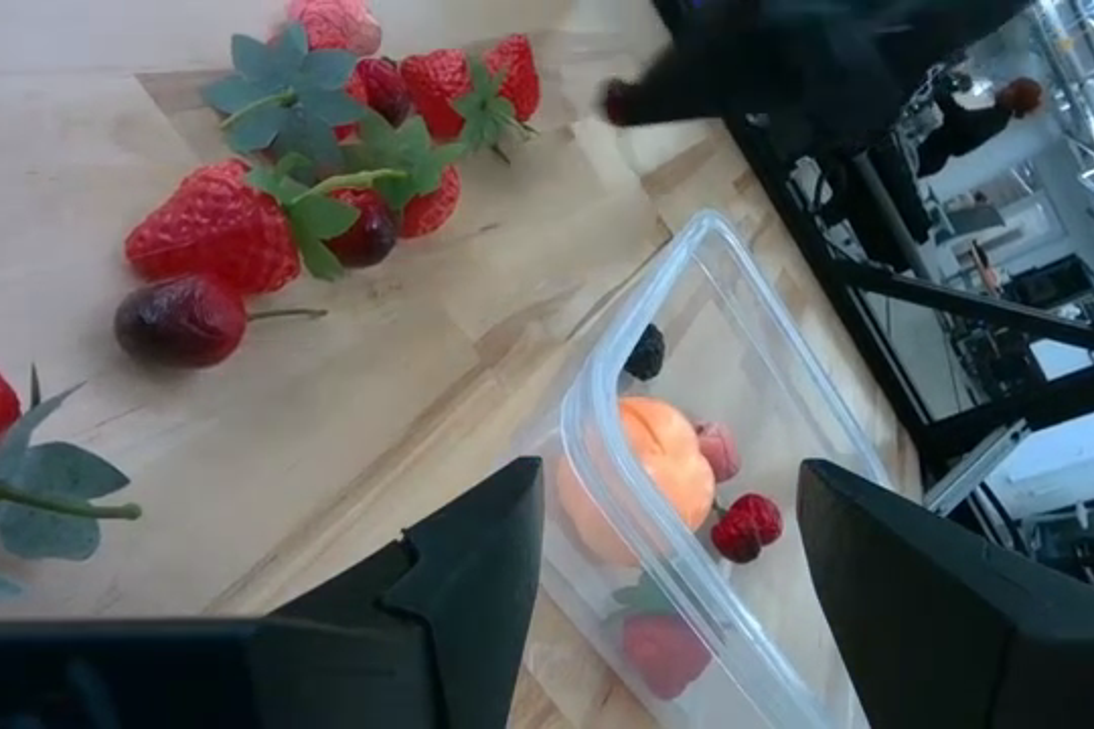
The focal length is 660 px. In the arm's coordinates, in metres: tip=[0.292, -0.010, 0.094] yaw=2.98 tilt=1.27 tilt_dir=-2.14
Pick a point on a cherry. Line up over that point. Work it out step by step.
Cherry: pixel (179, 320)
Where the gripper would land: (334, 621)
Offset right in the picture ≈ -0.062 m
Offset up in the picture ≈ 0.040 m
Picture right, in the arm's axes = (cos(yaw), sin(yaw)) = (cos(2.98), sin(2.98)) = (-0.987, 0.161)
Picture up, in the arm's axes = (-sin(yaw), cos(yaw)) = (-0.161, -0.987)
Move = offset right * picture right + offset up * picture up = -0.062 * (-0.987, 0.161) + 0.040 * (-0.161, -0.987) = (0.055, -0.049) m
Target = tip + move = (0.292, -0.010) + (0.055, -0.049) = (0.347, -0.059) m
Length of the move = sqrt(0.055^2 + (-0.049)^2) = 0.074 m
Already lined up (within 0.02 m)? 0.074 >= 0.02, so no
